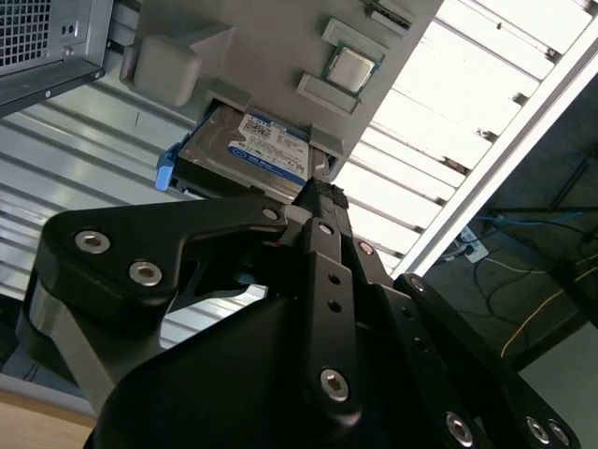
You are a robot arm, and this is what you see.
Depth estimate for the spot at pixel column 310, row 391, please.
Answer:
approx. 0.062 m
Taking depth into account, what's the distance between the spot at pixel column 310, row 391 and the spot at pixel column 55, row 75?
Answer:
approx. 0.313 m
Straight-line distance, the spot at pixel column 69, row 264 to the spot at pixel column 484, row 208?
Answer:
approx. 1.436 m
Estimate the camera's range to the spot at pixel column 484, row 208.
Answer:
approx. 1.316 m
How far off is the spot at pixel column 249, row 268 from the spot at pixel column 158, row 285?
Answer:
approx. 0.040 m
Depth-wise, which is further back, the spot at pixel column 249, row 268 or the spot at pixel column 158, row 285?
Answer:
the spot at pixel column 249, row 268
